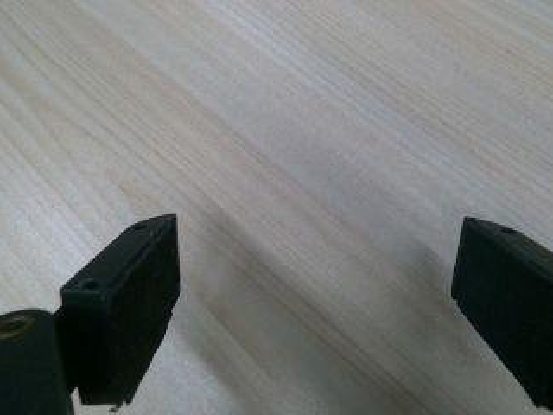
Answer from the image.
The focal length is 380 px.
- which nearer the point at (x=400, y=218) or the point at (x=31, y=120): the point at (x=400, y=218)
- depth of the point at (x=413, y=280): 4.3 inches
- viewer distance to the point at (x=394, y=239): 4.5 inches
- the point at (x=38, y=279) depth: 4.8 inches
- the point at (x=349, y=199) depth value: 4.6 inches
